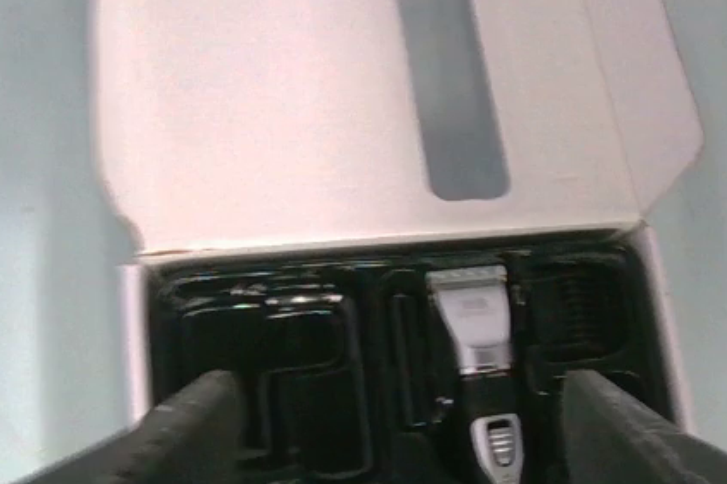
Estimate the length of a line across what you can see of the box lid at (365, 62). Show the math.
True size ≈ 29.0 cm
Opposite edges: (96, 69), (676, 55)
Size in the image = √((676 - 96)² + (69 - 55)²) = 580 px
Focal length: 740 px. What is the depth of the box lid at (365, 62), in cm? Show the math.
Distance = focal length × true size / size in the image = 740 × 29.0 / 580 = 37.0 cm
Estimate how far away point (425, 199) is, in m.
0.380
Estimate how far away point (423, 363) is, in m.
0.373
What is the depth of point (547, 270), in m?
0.398
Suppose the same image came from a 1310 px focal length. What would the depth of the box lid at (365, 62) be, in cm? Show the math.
Distance = focal length × true size / size in the image = 1310 × 29.0 / 580 = 65.5 cm
